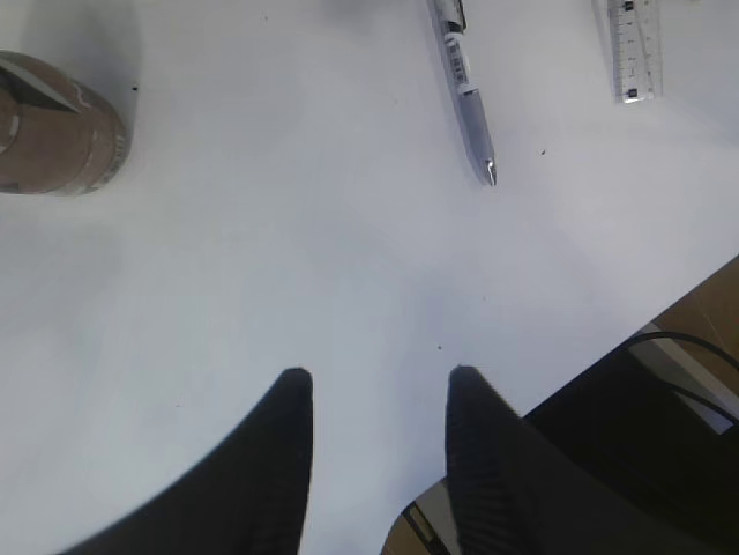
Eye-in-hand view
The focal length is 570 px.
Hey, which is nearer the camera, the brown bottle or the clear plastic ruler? the brown bottle
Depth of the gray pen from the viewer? 0.328 m
